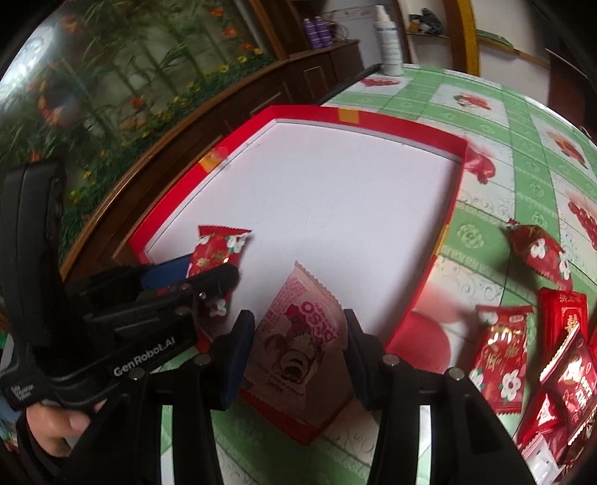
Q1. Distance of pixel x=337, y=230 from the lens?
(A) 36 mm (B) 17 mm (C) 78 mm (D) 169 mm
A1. (D)

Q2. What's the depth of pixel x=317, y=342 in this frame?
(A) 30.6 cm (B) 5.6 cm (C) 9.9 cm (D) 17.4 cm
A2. (C)

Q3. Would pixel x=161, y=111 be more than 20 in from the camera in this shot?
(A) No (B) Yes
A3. (B)

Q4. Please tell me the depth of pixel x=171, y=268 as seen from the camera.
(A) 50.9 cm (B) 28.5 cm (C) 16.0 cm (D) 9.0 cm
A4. (C)

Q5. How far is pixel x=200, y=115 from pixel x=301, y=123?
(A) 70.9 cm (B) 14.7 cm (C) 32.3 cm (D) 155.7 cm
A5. (A)

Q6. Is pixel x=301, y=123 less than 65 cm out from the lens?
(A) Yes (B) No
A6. (A)

